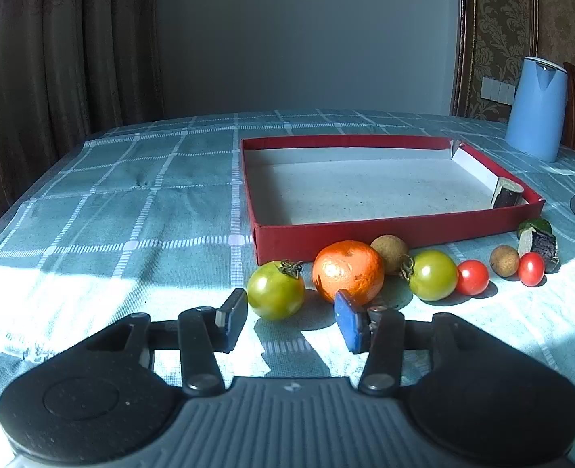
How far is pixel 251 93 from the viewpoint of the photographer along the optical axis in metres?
1.13

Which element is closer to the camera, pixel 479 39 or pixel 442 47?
pixel 479 39

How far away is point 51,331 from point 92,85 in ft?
2.92

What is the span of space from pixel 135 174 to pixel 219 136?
0.17 meters

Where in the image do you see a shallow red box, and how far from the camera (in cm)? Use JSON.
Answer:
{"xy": [400, 230], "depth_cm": 20.7}

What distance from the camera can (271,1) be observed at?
0.91 m

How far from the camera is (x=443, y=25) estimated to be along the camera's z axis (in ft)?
2.83

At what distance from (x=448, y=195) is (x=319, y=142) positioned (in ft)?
0.55

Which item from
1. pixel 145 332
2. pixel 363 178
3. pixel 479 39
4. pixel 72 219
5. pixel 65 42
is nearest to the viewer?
pixel 145 332

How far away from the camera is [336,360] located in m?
0.15

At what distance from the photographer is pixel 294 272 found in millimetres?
155

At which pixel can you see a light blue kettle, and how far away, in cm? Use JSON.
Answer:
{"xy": [536, 109], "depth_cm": 44.5}

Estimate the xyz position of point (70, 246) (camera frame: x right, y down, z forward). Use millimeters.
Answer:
(-194, 13, 218)

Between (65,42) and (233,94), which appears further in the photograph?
(233,94)

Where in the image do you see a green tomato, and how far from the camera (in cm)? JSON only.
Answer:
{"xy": [275, 290], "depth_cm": 14.8}

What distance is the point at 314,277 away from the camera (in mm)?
181

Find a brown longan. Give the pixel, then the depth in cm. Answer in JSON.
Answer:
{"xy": [390, 251], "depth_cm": 19.0}

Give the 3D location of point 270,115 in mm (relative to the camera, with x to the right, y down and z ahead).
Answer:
(-35, -242, 583)

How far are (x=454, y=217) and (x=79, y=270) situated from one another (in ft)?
0.98

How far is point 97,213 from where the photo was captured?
0.863 ft

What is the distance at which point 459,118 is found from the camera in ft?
2.28
